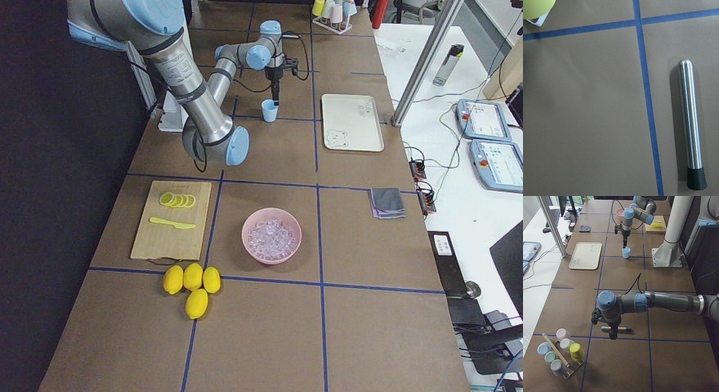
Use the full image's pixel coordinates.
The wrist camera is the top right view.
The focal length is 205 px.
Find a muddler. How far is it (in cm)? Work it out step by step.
Location: (691, 128)
Edges: (687, 60), (697, 190)
Size in the image = √((697 − 687)² + (190 − 60)²) = 130 px
Physical size ≈ 20.9 cm
Depth = focal length × physical size / size in the image = 205 × 20.9 / 130 = 33.0 cm
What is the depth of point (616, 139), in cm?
34.1
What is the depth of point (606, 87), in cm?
33.1
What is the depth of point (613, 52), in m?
0.326
